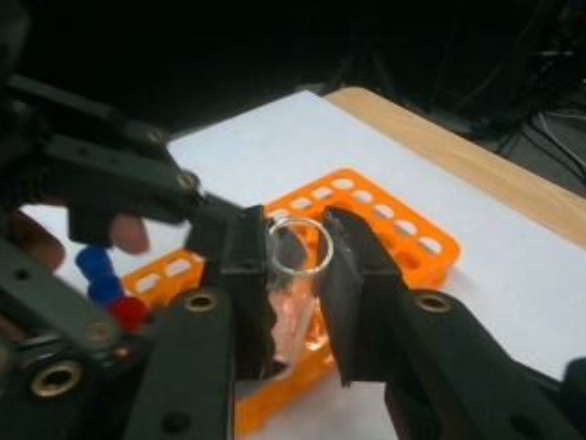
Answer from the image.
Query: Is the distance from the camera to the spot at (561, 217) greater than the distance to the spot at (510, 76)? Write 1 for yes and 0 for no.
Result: 0
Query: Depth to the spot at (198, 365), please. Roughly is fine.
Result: ~2 in
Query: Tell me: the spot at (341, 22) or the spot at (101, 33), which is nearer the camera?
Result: The spot at (101, 33)
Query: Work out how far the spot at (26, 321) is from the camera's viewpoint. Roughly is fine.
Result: ~3 in
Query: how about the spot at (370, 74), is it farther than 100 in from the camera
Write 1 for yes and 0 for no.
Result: 0
